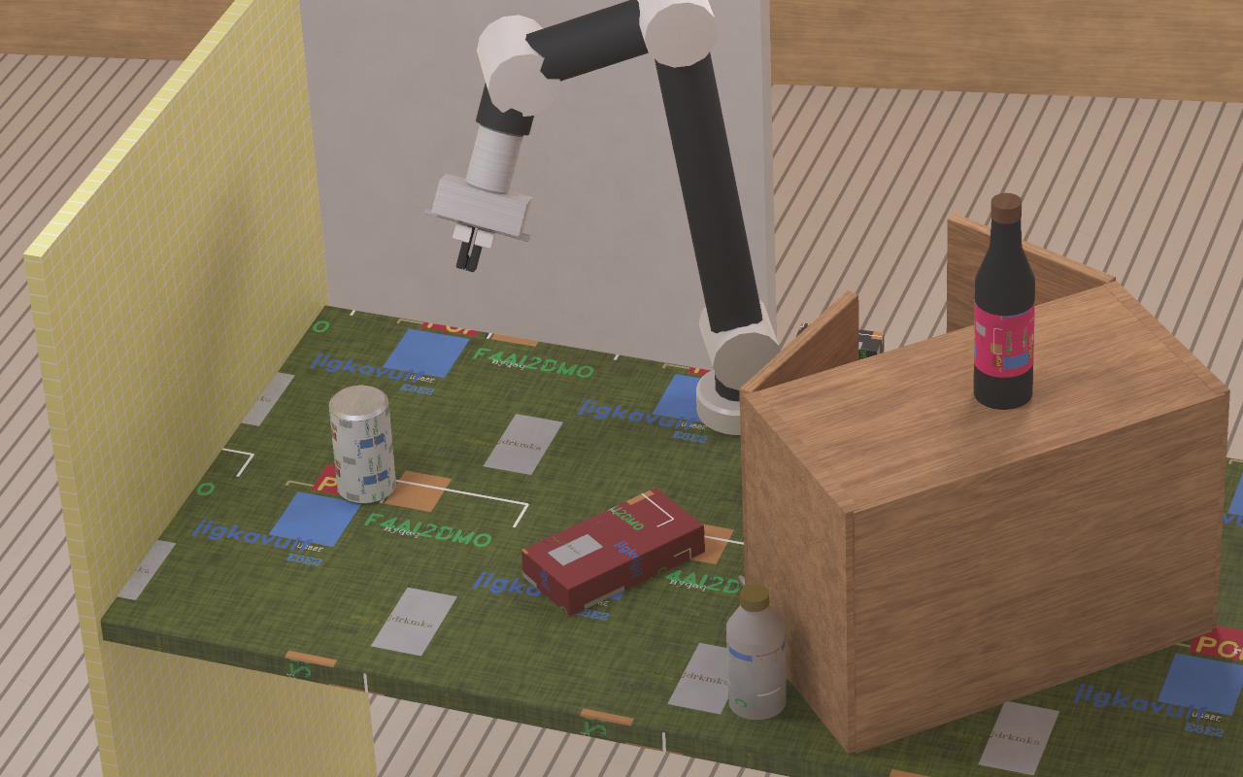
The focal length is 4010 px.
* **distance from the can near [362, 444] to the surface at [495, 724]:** 1.1 meters
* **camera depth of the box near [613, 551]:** 4.3 meters
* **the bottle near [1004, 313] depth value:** 4.0 meters
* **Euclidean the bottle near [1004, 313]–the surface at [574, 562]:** 0.6 meters
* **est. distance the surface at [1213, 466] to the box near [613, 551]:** 0.7 meters
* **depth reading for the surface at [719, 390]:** 4.6 meters
